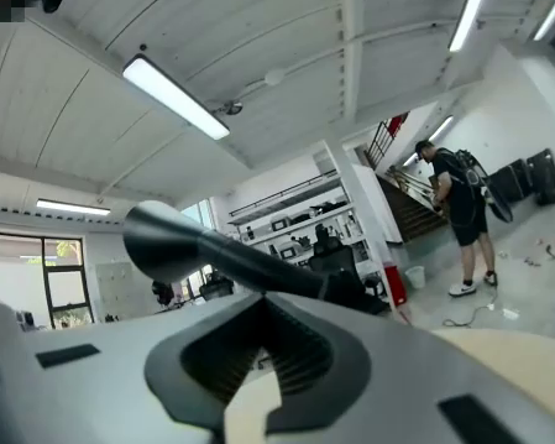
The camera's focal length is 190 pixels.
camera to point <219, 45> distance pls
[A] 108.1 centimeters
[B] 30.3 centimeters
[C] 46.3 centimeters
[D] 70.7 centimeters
A

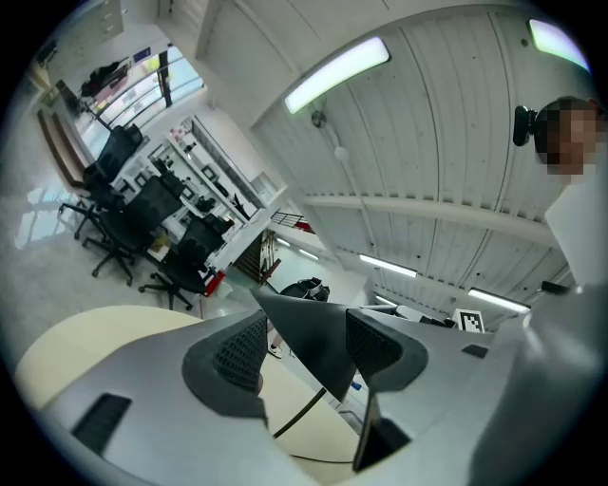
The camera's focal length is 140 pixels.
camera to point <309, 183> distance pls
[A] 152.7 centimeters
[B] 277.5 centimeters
B

